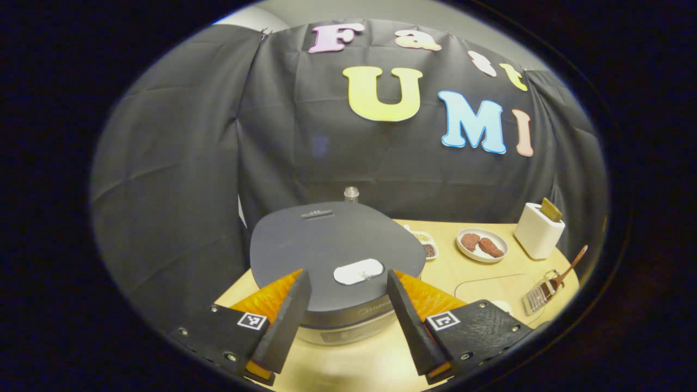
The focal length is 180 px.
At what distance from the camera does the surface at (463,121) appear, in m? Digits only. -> 0.572
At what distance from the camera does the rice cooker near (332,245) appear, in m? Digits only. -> 0.186
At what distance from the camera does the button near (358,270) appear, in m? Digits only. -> 0.149
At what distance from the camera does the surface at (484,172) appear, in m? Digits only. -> 0.623
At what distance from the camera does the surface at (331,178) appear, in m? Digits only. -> 0.732
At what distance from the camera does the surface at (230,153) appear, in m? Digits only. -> 0.657
